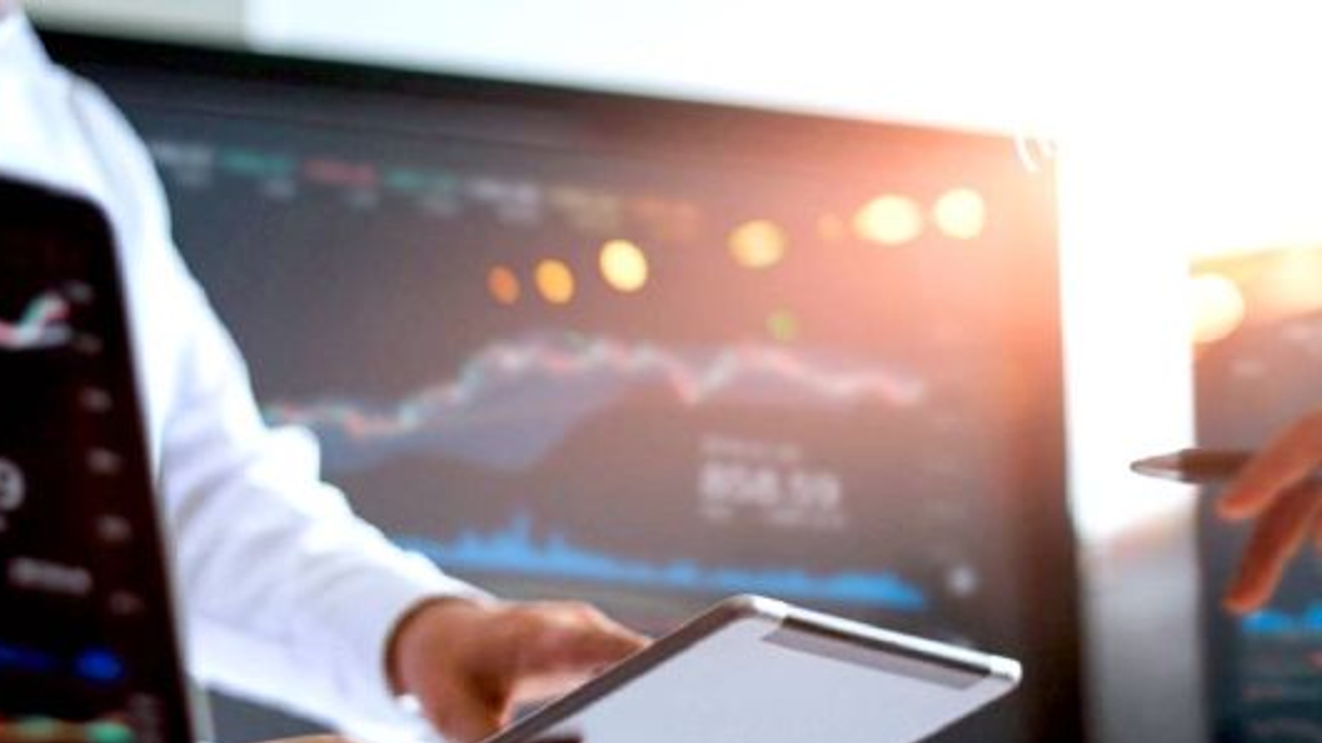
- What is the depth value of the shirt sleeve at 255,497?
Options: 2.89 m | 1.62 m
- 1.62 m
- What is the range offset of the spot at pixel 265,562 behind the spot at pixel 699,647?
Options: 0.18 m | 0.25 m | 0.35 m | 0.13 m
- 0.35 m
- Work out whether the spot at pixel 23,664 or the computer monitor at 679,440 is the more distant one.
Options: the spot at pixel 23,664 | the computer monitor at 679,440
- the computer monitor at 679,440
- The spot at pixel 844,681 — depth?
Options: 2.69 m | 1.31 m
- 1.31 m
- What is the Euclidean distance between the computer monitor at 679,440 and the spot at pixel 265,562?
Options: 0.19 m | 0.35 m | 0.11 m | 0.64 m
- 0.35 m
